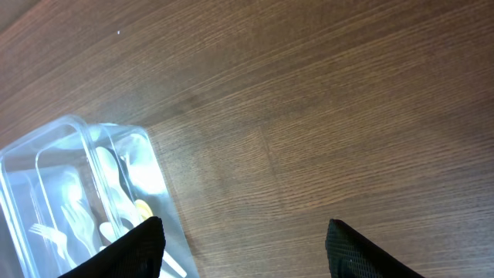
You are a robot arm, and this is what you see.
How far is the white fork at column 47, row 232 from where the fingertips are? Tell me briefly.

About 0.433 m.

